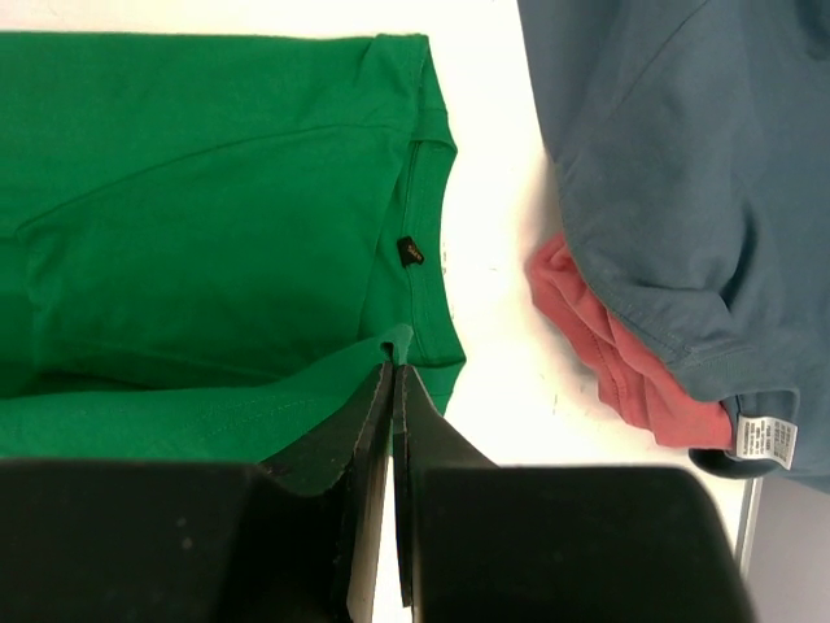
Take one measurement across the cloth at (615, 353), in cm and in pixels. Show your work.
Actual span: about 15.0 cm
Opposite edges: (531, 263), (702, 447)
Apparent span = sqrt((702 - 531)^2 + (447 - 263)^2) = 251 px
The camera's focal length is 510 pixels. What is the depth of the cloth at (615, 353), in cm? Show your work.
Depth = focal length * actual span / apparent span = 510 * 15.0 / 251 = 30.5 cm
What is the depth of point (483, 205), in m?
0.33
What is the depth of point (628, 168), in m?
0.27
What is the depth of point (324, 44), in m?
0.28
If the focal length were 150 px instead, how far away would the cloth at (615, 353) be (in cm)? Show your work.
Depth = focal length * actual span / apparent span = 150 * 15.0 / 251 = 9.0 cm
